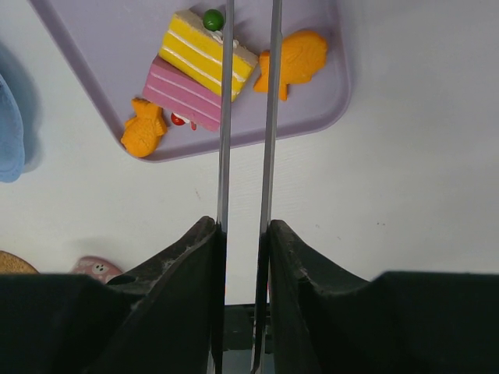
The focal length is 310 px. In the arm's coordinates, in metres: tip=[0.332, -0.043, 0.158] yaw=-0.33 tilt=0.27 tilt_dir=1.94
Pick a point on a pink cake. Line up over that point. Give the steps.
Pink cake: pixel (168, 89)
Going straight down, the gripper lands at: (273, 107)
Offset right in the image ≈ -0.077 m
Offset up in the image ≈ 0.022 m
Image right, in the arm's axes = (cos(yaw), sin(yaw)) = (cos(-0.33), sin(-0.33)) = (0.946, -0.324)
Image up, in the arm's axes = (-sin(yaw), cos(yaw)) = (0.324, 0.946)
Move = offset right * image right + offset up * image up = -0.077 * (0.946, -0.324) + 0.022 * (0.324, 0.946) = (-0.066, 0.046) m
Goal = tip + move = (0.332, -0.043) + (-0.066, 0.046) = (0.266, 0.003) m
Length of the move = sqrt((-0.066)^2 + 0.046^2) = 0.080 m
Lined up to begin with (within 0.02 m)? 0.080 >= 0.02, so no
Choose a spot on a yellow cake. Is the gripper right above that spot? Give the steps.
Yellow cake: pixel (191, 47)
Going straight down, the gripper lands at: (273, 107)
Offset right in the image ≈ -0.058 m
Offset up in the image ≈ 0.052 m
Image right, in the arm's axes = (cos(yaw), sin(yaw)) = (cos(-0.33), sin(-0.33)) = (0.946, -0.324)
Image up, in the arm's axes = (-sin(yaw), cos(yaw)) = (0.324, 0.946)
Move = offset right * image right + offset up * image up = -0.058 * (0.946, -0.324) + 0.052 * (0.324, 0.946) = (-0.038, 0.068) m
Goal = tip + move = (0.332, -0.043) + (-0.038, 0.068) = (0.294, 0.025) m
Length of the move = sqrt((-0.038)^2 + 0.068^2) = 0.078 m
Lined up (within 0.02 m)? 0.078 >= 0.02, so no
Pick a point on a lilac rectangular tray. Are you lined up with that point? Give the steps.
Lilac rectangular tray: pixel (107, 39)
Going straight down, the gripper lands at: (273, 107)
Offset right in the image ≈ -0.138 m
Offset up in the image ≈ 0.048 m
Image right, in the arm's axes = (cos(yaw), sin(yaw)) = (cos(-0.33), sin(-0.33)) = (0.946, -0.324)
Image up, in the arm's axes = (-sin(yaw), cos(yaw)) = (0.324, 0.946)
Move = offset right * image right + offset up * image up = -0.138 * (0.946, -0.324) + 0.048 * (0.324, 0.946) = (-0.115, 0.090) m
Goal = tip + move = (0.332, -0.043) + (-0.115, 0.090) = (0.217, 0.047) m
Length of the move = sqrt((-0.115)^2 + 0.090^2) = 0.146 m
Lined up (within 0.02 m)? 0.146 >= 0.02, so no
